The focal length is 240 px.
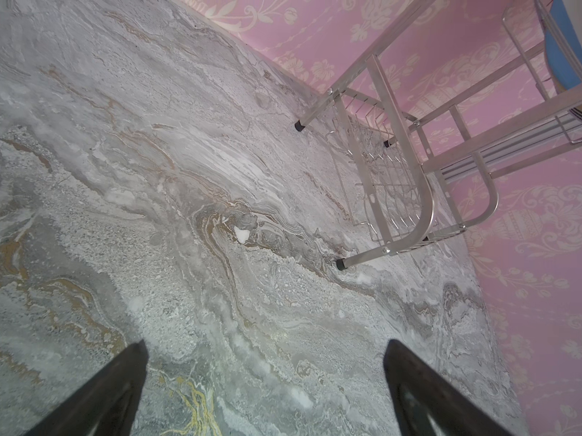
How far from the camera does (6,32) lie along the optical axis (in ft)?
0.629

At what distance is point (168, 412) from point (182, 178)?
201 mm

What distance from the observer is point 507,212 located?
76.3cm

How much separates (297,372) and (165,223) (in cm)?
20.9

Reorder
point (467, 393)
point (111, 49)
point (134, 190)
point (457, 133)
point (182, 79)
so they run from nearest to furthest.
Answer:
point (134, 190) → point (111, 49) → point (182, 79) → point (467, 393) → point (457, 133)

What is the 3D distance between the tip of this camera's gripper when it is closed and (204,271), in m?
0.170

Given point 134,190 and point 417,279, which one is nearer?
point 134,190

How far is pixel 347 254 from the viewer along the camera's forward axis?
0.404 metres

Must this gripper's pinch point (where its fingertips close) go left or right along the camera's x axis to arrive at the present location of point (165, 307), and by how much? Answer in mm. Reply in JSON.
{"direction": "left", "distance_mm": 103}

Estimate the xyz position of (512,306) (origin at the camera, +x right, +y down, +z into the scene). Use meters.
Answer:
(0.579, 0.218, 0.718)

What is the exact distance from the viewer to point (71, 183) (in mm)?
191

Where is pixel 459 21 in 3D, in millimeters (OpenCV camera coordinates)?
(287, -319, 451)

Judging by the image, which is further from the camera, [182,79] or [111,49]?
[182,79]

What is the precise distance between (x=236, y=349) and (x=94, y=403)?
7.71 inches

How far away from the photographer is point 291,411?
260 millimetres

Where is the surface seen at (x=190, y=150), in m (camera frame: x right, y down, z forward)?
(-0.120, -0.075, 0.278)

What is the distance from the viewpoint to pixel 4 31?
0.191 m

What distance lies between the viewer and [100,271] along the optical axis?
0.614 feet

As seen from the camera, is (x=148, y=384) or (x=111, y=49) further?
(x=111, y=49)

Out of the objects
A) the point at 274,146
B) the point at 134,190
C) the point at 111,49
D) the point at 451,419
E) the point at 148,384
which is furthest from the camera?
the point at 274,146

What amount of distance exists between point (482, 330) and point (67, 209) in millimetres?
820

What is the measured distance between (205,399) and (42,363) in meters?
0.125

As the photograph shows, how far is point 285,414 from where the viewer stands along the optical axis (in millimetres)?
255

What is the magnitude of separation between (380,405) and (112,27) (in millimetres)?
554

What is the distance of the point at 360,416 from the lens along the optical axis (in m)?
0.316

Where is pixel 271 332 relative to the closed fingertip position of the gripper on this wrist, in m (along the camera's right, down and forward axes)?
(-0.012, 0.069, 0.178)

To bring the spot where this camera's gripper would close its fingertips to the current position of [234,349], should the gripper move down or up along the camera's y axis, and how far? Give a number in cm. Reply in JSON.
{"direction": "down", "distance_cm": 7.3}
